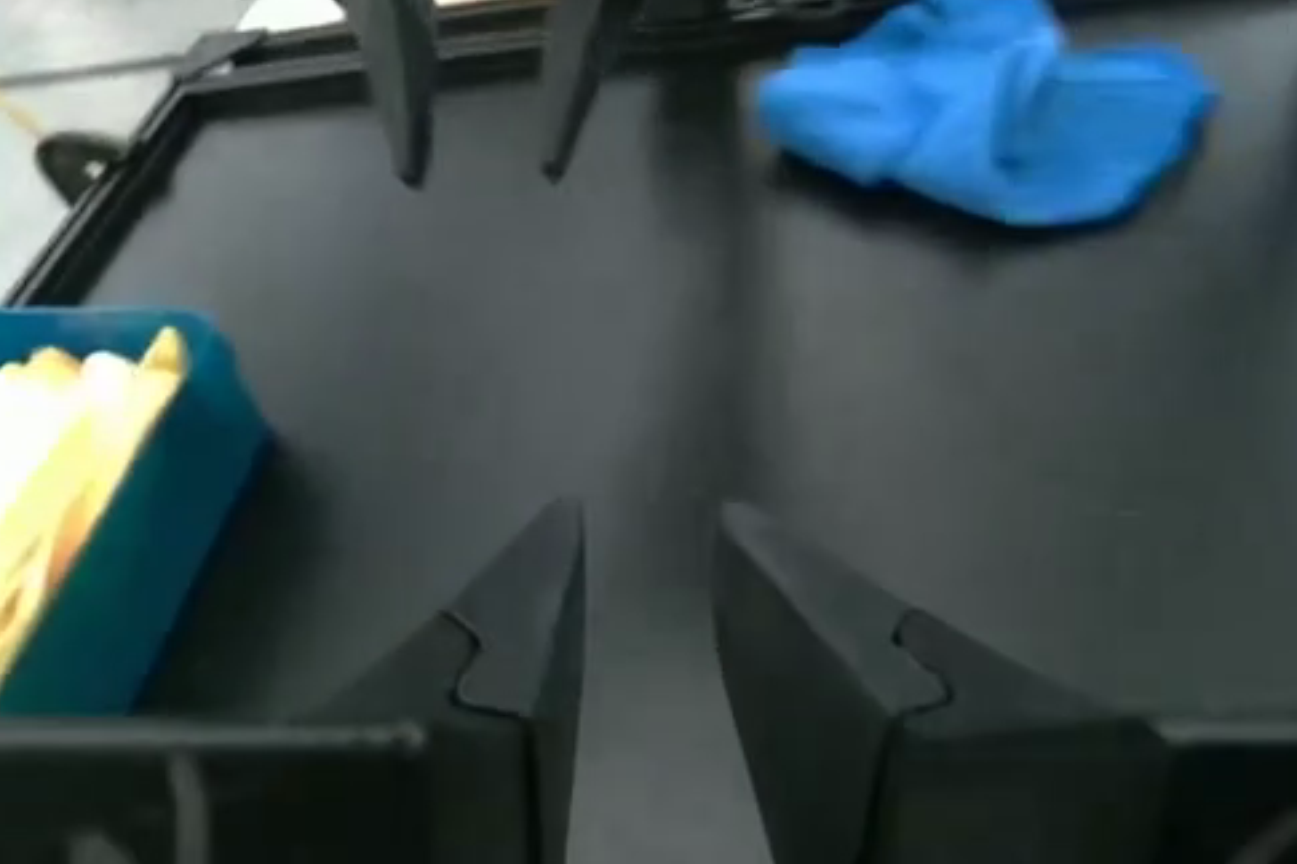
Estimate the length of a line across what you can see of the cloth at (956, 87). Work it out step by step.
True size ≈ 19.0 cm
Edge pixels: (816, 48), (1187, 151)
Apparent size = √((1187 − 816)² + (151 − 48)²) = 385 px
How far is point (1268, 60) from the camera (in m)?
0.41
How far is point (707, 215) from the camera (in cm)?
43.2
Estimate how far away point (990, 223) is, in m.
0.39
